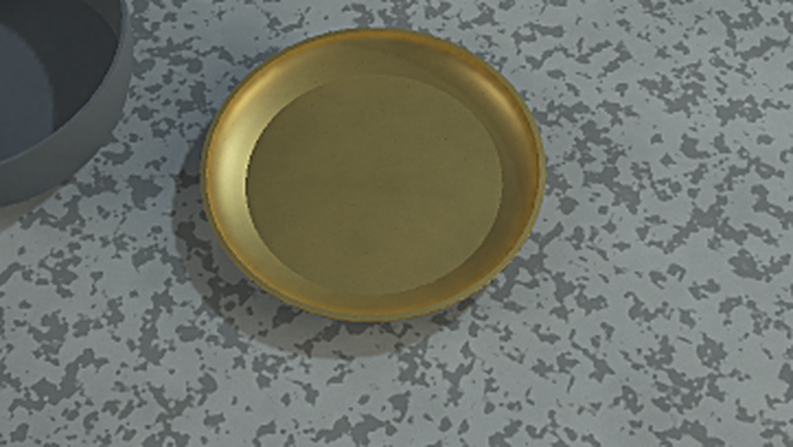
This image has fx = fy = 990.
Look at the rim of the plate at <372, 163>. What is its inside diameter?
14.0 centimetres.

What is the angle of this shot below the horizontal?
60 deg.

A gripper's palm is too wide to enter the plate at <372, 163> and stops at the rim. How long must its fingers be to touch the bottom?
1.2 centimetres.

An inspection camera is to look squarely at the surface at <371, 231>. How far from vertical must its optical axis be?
0 deg.

